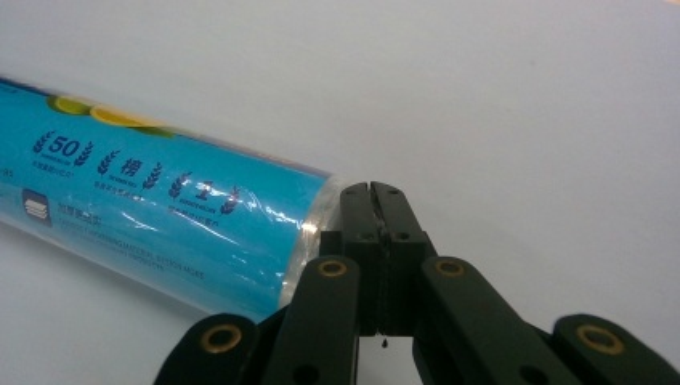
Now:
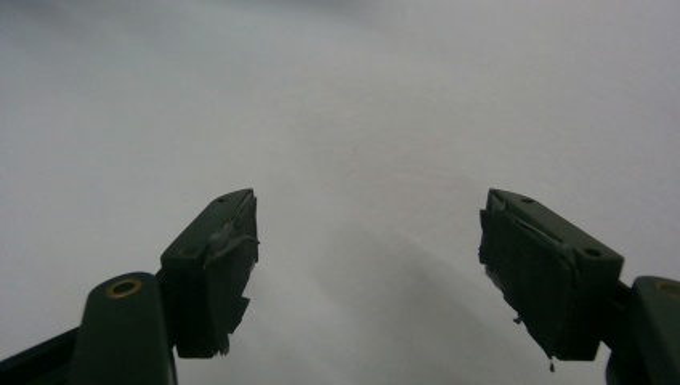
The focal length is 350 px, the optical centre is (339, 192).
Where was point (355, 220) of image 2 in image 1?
out of view
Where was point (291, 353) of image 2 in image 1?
out of view
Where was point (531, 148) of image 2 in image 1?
out of view
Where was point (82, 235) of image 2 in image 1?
out of view
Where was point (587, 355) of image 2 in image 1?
on the gripper
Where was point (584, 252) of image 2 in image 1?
on the gripper
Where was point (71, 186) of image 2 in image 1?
out of view
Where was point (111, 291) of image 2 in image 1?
on the gripper
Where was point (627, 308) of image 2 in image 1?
on the gripper
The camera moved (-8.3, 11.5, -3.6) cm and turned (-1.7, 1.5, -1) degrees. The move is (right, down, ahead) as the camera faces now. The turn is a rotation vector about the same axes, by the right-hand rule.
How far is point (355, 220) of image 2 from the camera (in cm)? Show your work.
Same point in image 1: out of view, so can't triangulate
Estimated depth ≈ 15.0 cm
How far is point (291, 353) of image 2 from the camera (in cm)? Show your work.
Same point in image 1: out of view, so can't triangulate
Estimated depth ≈ 12.9 cm
